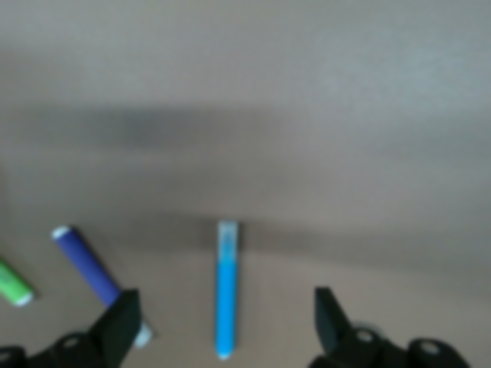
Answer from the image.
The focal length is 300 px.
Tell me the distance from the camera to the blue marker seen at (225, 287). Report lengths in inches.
It's about 9.9 inches away.

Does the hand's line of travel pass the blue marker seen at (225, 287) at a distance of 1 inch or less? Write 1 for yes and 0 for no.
0

